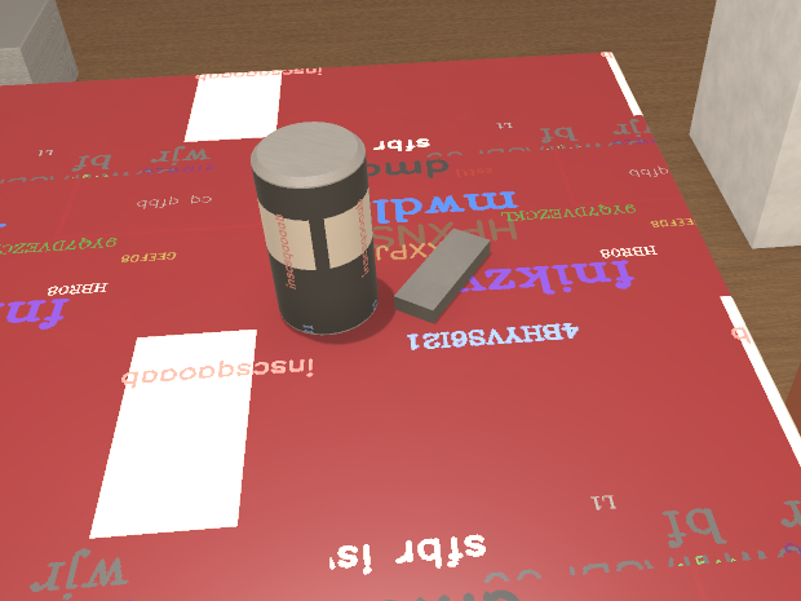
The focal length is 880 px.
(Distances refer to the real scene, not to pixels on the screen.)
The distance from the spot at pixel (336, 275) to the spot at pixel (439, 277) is 8.5 cm.
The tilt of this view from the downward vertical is 48 degrees.
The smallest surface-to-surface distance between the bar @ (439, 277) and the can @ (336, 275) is 1.1 cm.
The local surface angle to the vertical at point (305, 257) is 0 degrees.
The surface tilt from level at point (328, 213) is 90 degrees.
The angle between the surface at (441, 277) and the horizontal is 0 degrees.
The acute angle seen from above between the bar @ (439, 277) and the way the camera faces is 33 degrees.
